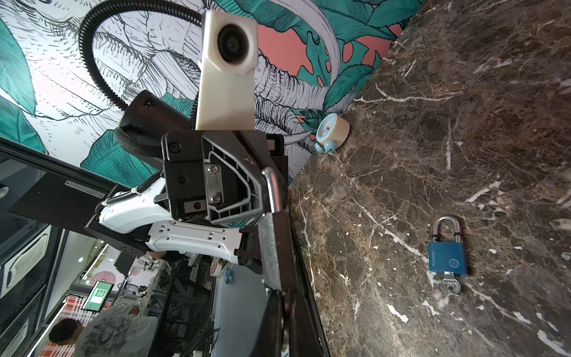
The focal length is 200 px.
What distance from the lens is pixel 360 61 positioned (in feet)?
1.973

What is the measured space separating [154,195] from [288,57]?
0.485 metres

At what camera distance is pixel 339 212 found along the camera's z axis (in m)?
0.450

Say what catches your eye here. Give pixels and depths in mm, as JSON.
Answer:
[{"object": "key", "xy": [451, 283], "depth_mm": 239}]

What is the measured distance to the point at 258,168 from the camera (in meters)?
0.103

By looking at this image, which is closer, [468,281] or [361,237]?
[468,281]

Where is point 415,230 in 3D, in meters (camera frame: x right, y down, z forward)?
(0.201, 0.064, 0.304)

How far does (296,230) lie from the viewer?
55.7 cm

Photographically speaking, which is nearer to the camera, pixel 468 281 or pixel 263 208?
pixel 263 208

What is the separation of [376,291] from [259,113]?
1.740 ft

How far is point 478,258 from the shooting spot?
23.4 centimetres

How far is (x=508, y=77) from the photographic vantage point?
28.4 cm

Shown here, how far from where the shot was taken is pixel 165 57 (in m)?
0.516

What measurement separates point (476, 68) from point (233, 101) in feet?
1.350

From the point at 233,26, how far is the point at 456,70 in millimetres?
418

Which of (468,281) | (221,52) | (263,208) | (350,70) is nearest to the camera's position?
(263,208)

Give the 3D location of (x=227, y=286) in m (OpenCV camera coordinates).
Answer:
(-0.219, 0.373, 0.784)

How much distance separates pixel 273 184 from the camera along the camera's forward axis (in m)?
0.093
